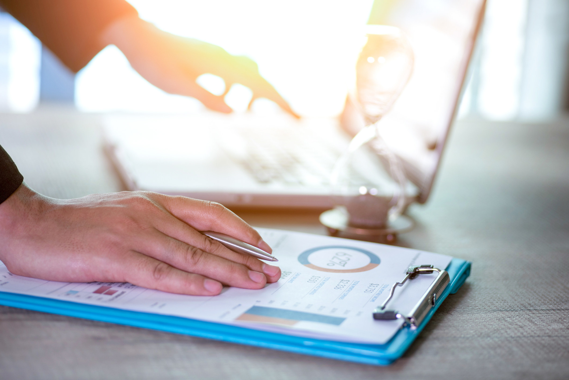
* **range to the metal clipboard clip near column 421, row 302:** 47.2 cm
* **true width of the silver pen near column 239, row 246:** 0.8 cm
